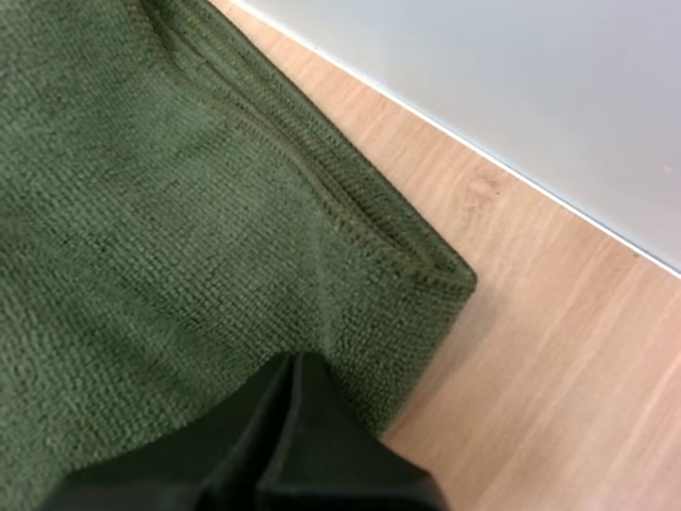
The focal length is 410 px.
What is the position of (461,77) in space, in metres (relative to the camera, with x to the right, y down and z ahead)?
(0.040, -0.062, 0.140)

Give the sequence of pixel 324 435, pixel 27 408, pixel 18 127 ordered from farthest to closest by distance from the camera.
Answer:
pixel 18 127 > pixel 27 408 > pixel 324 435

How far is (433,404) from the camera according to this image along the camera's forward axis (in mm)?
119

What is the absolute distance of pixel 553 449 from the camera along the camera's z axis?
0.365ft

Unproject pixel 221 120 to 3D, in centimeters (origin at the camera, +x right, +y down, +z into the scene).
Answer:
(-4.1, -4.7, 13.8)

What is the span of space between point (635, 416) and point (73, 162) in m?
0.19

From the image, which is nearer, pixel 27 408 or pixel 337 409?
pixel 337 409

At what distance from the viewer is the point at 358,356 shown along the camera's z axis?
0.358 ft

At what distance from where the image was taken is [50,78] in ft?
0.47

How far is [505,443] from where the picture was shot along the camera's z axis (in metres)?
0.11

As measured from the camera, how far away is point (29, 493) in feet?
0.38

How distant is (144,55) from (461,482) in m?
0.17

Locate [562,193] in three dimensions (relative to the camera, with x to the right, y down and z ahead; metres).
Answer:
(0.068, -0.021, 0.129)

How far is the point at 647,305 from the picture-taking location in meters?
0.12

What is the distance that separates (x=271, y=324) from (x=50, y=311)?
0.231 ft

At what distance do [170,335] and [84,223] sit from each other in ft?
0.16

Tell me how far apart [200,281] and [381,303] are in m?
0.06

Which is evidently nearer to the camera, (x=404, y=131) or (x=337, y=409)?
(x=337, y=409)

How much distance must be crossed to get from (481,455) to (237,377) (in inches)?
2.81

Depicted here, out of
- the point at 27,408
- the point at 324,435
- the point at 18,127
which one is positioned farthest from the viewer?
the point at 18,127

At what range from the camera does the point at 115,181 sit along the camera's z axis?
0.444 ft

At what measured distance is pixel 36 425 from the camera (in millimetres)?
118

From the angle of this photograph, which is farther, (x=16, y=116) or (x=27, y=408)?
(x=16, y=116)
